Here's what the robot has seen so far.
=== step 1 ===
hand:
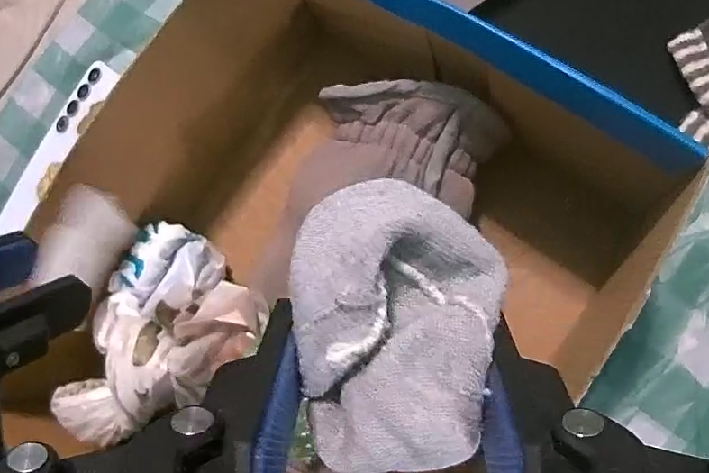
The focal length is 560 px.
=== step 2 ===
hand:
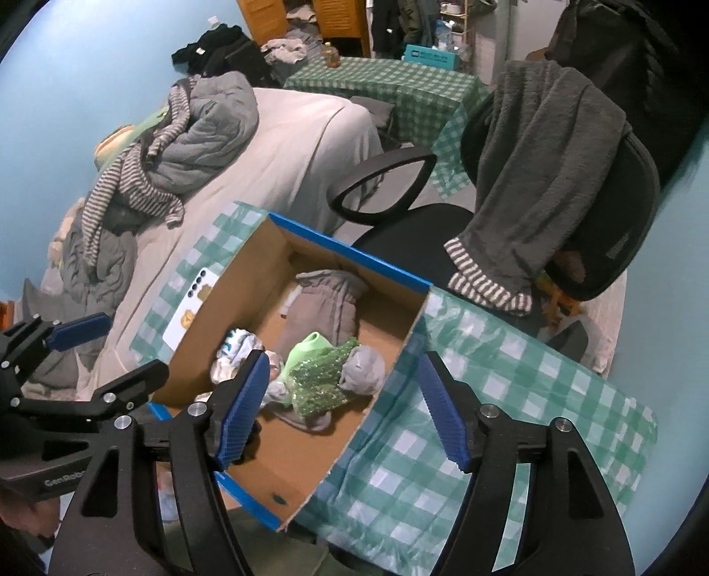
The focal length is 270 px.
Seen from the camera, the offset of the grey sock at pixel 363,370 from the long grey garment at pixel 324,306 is 1.8 inches to the right, 2.6 inches down and 2.1 inches back.
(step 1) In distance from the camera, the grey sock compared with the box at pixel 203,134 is closer.
